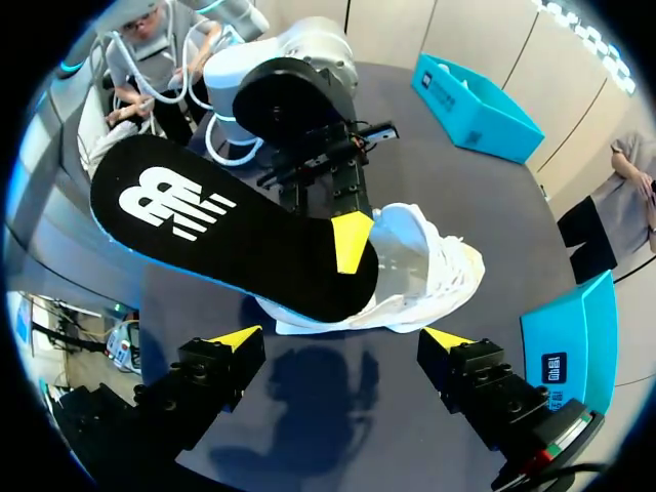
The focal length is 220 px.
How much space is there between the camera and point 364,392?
22.5cm

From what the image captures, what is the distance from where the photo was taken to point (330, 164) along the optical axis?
0.155 metres

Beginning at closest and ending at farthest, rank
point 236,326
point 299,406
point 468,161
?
point 299,406 → point 236,326 → point 468,161

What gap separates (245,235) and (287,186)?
0.103 meters

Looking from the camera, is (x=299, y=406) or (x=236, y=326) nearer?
(x=299, y=406)

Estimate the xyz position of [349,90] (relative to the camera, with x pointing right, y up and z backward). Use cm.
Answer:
(0.7, 17.1, -18.2)

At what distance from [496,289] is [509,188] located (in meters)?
0.293

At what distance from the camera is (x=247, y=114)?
11.9 cm

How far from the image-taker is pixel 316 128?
0.146 m

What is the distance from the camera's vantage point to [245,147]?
0.363 meters

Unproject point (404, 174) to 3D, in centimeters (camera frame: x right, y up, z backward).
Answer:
(11.3, 14.1, -36.5)

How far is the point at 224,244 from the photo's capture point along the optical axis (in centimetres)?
8.1

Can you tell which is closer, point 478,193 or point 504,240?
point 504,240

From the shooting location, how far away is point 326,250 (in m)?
0.141

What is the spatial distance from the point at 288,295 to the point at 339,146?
0.108 m

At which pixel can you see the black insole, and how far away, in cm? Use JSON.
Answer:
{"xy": [227, 236], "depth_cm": 8.2}

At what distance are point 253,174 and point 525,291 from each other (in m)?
0.546

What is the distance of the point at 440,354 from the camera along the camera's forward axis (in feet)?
0.261
